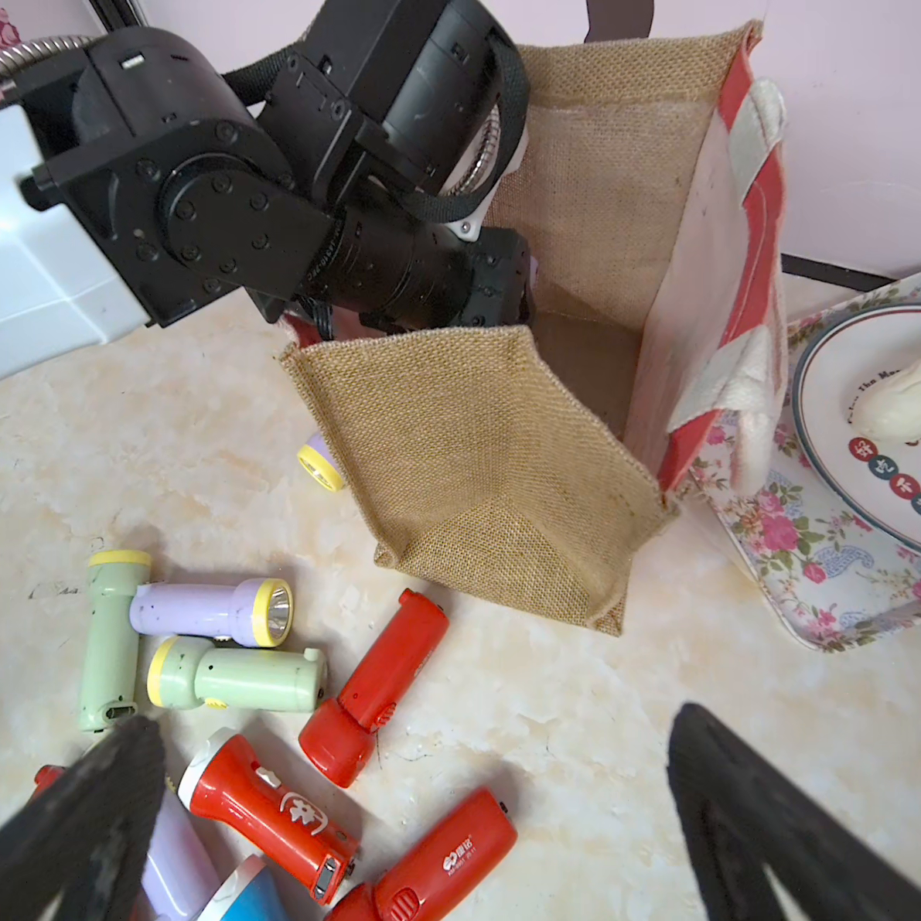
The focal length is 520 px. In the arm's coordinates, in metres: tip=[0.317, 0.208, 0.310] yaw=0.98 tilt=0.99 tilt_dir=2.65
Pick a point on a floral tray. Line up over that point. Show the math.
Floral tray: at (848, 588)
Spot straight below the gripper: (487, 761)
Error right in the image ≈ 0.254 m
Error up in the image ≈ 0.098 m
Image right, in the arm's axes = (cos(yaw), sin(yaw)) = (cos(0.98), sin(0.98)) = (0.557, 0.830)
Image up, in the arm's axes = (-sin(yaw), cos(yaw)) = (-0.830, 0.557)
Move = error right · image right + error up · image up = 0.254 · (0.557, 0.830) + 0.098 · (-0.830, 0.557) = (0.060, 0.265) m
Goal = tip + move = (0.317, 0.208) + (0.060, 0.265) = (0.377, 0.473) m
Length of the move = √(0.060² + 0.265²) = 0.272 m
Lined up already (within 0.02 m)? 0.272 ≥ 0.02, so no
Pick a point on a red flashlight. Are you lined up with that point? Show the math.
Red flashlight: at (338, 742)
Spot straight below the gripper: (487, 761)
Error right in the image ≈ -0.092 m
Error up in the image ≈ 0.009 m
Image right, in the arm's axes = (cos(yaw), sin(yaw)) = (cos(0.98), sin(0.98)) = (0.557, 0.830)
Image up, in the arm's axes = (-sin(yaw), cos(yaw)) = (-0.830, 0.557)
Move = error right · image right + error up · image up = -0.092 · (0.557, 0.830) + 0.009 · (-0.830, 0.557) = (-0.059, -0.071) m
Goal = tip + move = (0.317, 0.208) + (-0.059, -0.071) = (0.258, 0.137) m
Length of the move = √((-0.059)² + (-0.071)²) = 0.092 m
Lined up (within 0.02 m)? 0.092 ≥ 0.02, so no
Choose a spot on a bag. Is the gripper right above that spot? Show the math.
Bag: at (472, 423)
Spot straight below the gripper: (487, 761)
Error right in the image ≈ 0.010 m (measured in the arm's xy plane; from this camera angle, the point appears left of the landing spot)
Error up in the image ≈ 0.126 m
Image right, in the arm's axes = (cos(yaw), sin(yaw)) = (cos(0.98), sin(0.98)) = (0.557, 0.830)
Image up, in the arm's axes = (-sin(yaw), cos(yaw)) = (-0.830, 0.557)
Move = error right · image right + error up · image up = 0.010 · (0.557, 0.830) + 0.126 · (-0.830, 0.557) = (-0.099, 0.078) m
Goal = tip + move = (0.317, 0.208) + (-0.099, 0.078) = (0.218, 0.286) m
Length of the move = √((-0.099)² + 0.078²) = 0.126 m
Lined up (within 0.02 m)? 0.126 ≥ 0.02, so no
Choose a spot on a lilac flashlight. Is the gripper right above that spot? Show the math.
Lilac flashlight: at (245, 613)
Spot straight below the gripper: (487, 761)
Error right in the image ≈ -0.165 m
Error up in the image ≈ 0.087 m
Image right, in the arm's axes = (cos(yaw), sin(yaw)) = (cos(0.98), sin(0.98)) = (0.557, 0.830)
Image up, in the arm's axes = (-sin(yaw), cos(yaw)) = (-0.830, 0.557)
Move = error right · image right + error up · image up = -0.165 · (0.557, 0.830) + 0.087 · (-0.830, 0.557) = (-0.164, -0.088) m
Goal = tip + move = (0.317, 0.208) + (-0.164, -0.088) = (0.153, 0.120) m
Length of the move = √((-0.164)² + (-0.088)²) = 0.186 m
Lined up (within 0.02 m)? 0.186 ≥ 0.02, so no
